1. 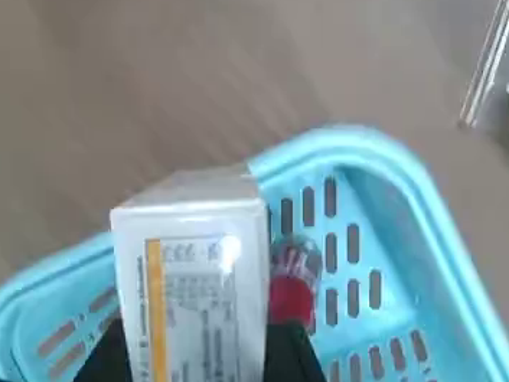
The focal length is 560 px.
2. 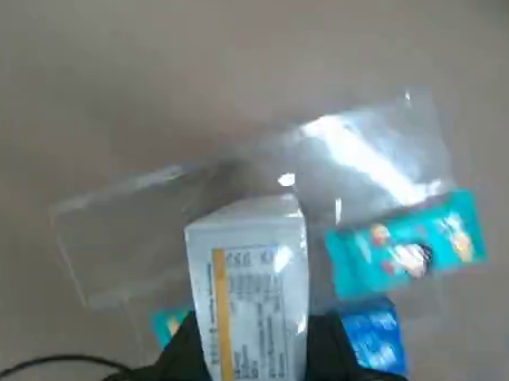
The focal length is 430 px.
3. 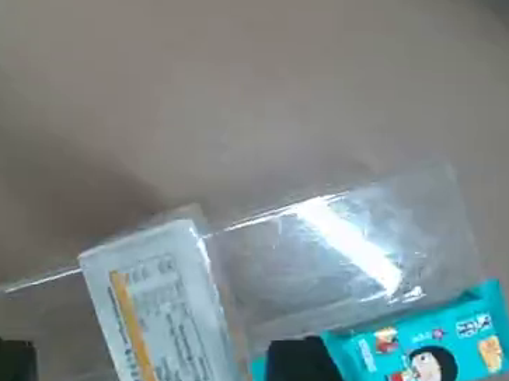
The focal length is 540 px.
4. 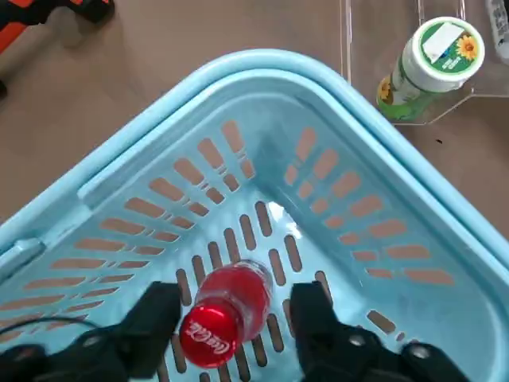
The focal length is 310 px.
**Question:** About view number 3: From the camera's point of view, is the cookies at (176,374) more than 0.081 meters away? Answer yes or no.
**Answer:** yes

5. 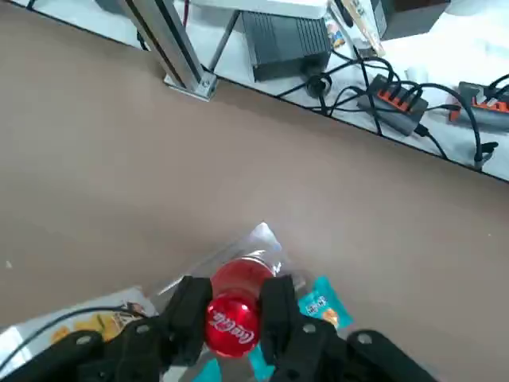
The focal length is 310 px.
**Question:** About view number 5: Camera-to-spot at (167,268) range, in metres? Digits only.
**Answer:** 0.476

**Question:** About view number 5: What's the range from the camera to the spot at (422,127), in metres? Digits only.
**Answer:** 0.466

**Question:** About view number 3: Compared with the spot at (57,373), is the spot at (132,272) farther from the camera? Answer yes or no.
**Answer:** no

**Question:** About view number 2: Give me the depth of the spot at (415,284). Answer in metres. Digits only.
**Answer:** 0.459

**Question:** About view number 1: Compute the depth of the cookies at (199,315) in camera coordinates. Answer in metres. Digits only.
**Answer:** 0.118

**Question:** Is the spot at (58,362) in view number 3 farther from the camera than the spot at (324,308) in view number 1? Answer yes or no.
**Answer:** no

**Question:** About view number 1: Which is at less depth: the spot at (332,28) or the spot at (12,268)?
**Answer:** spot at (332,28)

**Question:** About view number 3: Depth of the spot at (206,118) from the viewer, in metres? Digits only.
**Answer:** 0.463

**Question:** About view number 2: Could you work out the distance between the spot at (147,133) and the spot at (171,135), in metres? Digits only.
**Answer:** 0.026

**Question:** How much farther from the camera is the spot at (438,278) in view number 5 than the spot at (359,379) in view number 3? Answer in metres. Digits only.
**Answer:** 0.096

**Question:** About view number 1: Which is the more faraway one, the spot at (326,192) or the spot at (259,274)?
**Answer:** spot at (326,192)

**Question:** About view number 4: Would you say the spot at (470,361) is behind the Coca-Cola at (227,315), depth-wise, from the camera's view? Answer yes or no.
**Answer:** yes

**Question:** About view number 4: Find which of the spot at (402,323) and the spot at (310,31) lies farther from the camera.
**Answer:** spot at (310,31)

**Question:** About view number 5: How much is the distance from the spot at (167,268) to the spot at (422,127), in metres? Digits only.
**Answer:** 0.445

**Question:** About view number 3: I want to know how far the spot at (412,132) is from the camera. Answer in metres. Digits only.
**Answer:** 0.481

